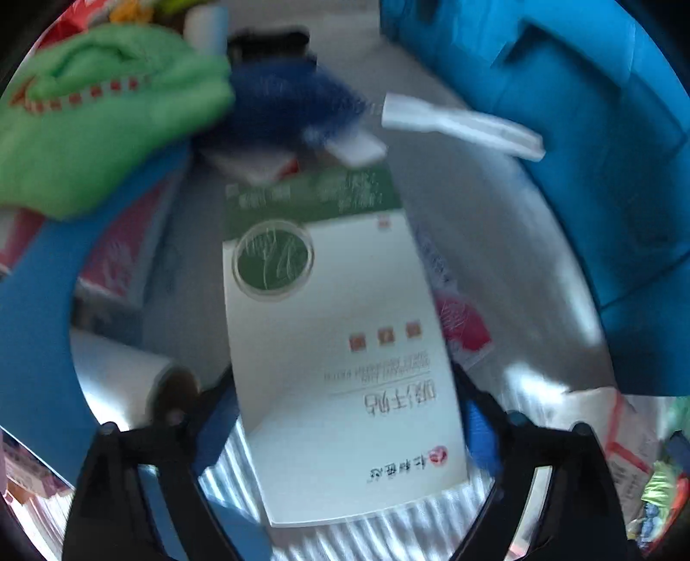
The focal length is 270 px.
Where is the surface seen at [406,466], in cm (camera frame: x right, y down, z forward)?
(2.0, 5.5, 6.9)

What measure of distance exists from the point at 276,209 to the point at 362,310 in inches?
2.02

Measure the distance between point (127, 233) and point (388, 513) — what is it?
19.2 cm

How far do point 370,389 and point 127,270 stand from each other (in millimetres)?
133

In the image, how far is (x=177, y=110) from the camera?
8.9cm

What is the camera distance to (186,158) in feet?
0.42

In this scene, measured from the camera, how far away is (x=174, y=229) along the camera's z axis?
13.7 cm

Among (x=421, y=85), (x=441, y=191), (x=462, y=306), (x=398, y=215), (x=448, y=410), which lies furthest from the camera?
(x=421, y=85)

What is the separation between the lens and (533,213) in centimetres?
14.2

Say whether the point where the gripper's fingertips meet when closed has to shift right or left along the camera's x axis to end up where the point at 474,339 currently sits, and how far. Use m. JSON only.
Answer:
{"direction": "right", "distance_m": 0.062}

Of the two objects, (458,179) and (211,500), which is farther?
(458,179)

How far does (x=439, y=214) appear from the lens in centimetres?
14.0

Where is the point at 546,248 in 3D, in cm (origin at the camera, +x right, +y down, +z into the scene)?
(13.2, -2.8, 13.4)

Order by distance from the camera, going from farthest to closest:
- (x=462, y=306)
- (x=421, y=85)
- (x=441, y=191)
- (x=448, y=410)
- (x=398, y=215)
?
(x=421, y=85), (x=441, y=191), (x=462, y=306), (x=398, y=215), (x=448, y=410)

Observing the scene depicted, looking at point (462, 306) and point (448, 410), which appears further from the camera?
point (462, 306)

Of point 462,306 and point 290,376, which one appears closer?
point 290,376

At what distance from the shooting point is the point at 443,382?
0.08m

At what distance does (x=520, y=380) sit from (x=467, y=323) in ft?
0.15

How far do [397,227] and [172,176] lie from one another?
13.5 cm

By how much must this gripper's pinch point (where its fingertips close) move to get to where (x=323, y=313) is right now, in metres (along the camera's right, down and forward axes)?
(-0.006, -0.028, -0.046)

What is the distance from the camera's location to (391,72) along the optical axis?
19.2 centimetres

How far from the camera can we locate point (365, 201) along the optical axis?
3.86 inches

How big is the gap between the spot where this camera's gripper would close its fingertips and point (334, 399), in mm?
55

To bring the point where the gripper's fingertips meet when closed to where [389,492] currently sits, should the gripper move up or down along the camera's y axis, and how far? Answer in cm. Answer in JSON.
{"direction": "down", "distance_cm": 2.9}

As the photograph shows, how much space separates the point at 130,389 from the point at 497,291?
17.7 cm

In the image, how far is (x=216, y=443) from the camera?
0.233ft

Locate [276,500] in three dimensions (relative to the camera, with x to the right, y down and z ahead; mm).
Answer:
(-22, 68, 65)
